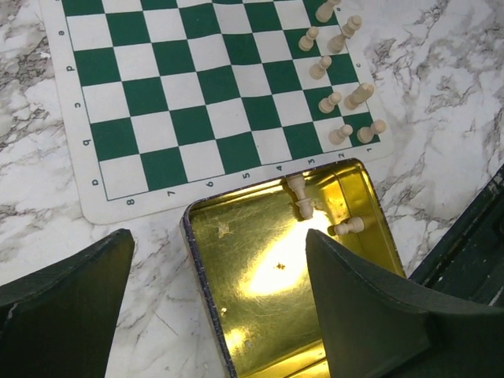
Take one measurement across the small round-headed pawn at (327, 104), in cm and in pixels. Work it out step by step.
True size ≈ 2.6 cm
Endpoints: (321, 111), (339, 93)
Apparent size = sqrt((339 - 321)^2 + (111 - 93)^2) = 25 px
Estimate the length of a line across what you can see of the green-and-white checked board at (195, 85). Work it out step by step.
True size ≈ 33.2 cm
Endpoints: (63, 114), (360, 50)
Apparent size = sqrt((360 - 63)^2 + (114 - 50)^2) = 304 px
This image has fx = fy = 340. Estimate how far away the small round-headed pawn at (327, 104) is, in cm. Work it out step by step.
Distance from the camera = focal length * true size / apparent size = 340 * 2.6 / 25 = 35.4 cm
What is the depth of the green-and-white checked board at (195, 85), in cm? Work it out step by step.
Distance from the camera = focal length * true size / apparent size = 340 * 33.2 / 304 = 37.1 cm
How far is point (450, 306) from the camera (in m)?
0.064
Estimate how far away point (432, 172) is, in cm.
39.3
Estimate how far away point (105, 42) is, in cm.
33.0
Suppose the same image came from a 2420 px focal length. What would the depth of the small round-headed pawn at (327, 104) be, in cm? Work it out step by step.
Distance from the camera = focal length * true size / apparent size = 2420 * 2.6 / 25 = 251.7 cm
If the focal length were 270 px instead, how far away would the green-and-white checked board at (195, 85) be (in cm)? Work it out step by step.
Distance from the camera = focal length * true size / apparent size = 270 * 33.2 / 304 = 29.5 cm
